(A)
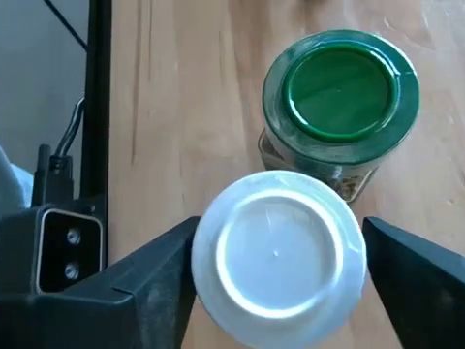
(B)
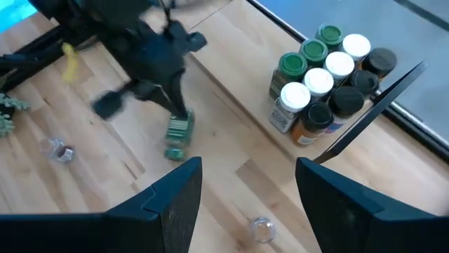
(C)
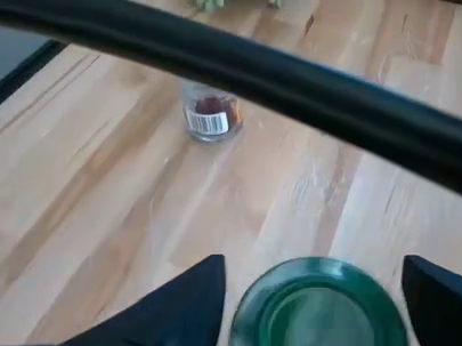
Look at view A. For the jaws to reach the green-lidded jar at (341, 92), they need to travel 0.014 meters right, 0.046 meters up and 0.002 meters back.
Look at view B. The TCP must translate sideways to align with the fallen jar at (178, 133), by 0.112 meters left.
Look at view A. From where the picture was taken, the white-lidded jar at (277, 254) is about 0.079 meters away.
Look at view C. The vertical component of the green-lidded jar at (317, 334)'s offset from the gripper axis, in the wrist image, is 0.003 meters down.
